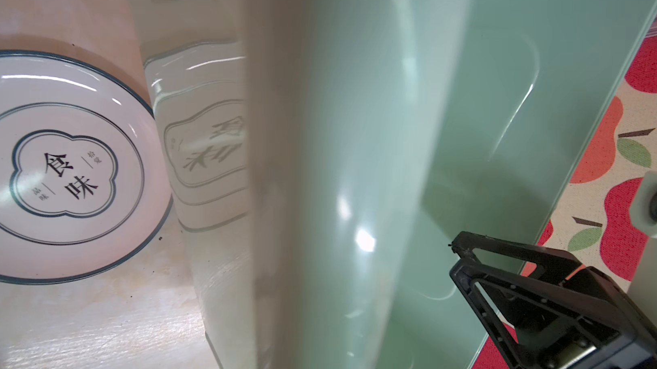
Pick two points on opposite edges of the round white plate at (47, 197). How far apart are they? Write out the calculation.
Physical span ≈ 18.2 cm
Edge pixels: (47, 54), (47, 283)
Span in pixels = 283 - 54 = 229 px
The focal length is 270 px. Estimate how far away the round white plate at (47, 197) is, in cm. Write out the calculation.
Depth = focal length * physical span / span in pixels = 270 * 18.2 / 229 = 21.5 cm
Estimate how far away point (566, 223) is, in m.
0.59
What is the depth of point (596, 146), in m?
0.57
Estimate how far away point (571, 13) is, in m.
0.19
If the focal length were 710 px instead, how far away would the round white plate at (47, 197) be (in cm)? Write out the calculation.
Depth = focal length * physical span / span in pixels = 710 * 18.2 / 229 = 56.4 cm
